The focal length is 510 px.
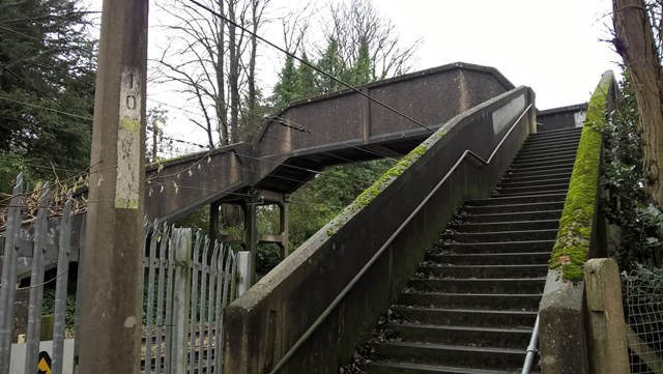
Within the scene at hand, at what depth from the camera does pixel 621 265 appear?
7215 millimetres

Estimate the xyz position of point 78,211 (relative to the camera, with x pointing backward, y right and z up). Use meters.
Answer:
(-3.11, -1.53, -0.15)

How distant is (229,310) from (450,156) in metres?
5.24

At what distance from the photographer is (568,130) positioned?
45.4ft

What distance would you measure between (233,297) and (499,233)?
4294 millimetres

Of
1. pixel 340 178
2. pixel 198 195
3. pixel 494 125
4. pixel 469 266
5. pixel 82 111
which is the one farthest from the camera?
pixel 340 178

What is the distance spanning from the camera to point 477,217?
829cm

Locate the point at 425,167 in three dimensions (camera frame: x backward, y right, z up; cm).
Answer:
(-729, 133, 28)

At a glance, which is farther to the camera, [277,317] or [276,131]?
[276,131]

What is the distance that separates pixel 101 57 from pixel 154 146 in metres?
17.8

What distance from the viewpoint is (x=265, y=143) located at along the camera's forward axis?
52.5ft

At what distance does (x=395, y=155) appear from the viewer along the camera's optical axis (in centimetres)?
1504

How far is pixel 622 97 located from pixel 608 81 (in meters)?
3.91

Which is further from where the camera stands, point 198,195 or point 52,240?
point 198,195

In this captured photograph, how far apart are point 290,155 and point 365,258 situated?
32.7 feet

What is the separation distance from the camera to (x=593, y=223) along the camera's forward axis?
5133 mm

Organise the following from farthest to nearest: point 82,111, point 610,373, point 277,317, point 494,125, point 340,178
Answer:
1. point 340,178
2. point 82,111
3. point 494,125
4. point 277,317
5. point 610,373

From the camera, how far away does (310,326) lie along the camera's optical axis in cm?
470

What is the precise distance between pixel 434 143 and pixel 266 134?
30.1 feet

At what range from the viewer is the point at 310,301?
188 inches

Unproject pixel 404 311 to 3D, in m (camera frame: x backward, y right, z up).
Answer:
(-5.92, 0.84, -1.43)

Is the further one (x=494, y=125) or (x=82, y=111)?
(x=82, y=111)

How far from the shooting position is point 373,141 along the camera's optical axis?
13.7 metres
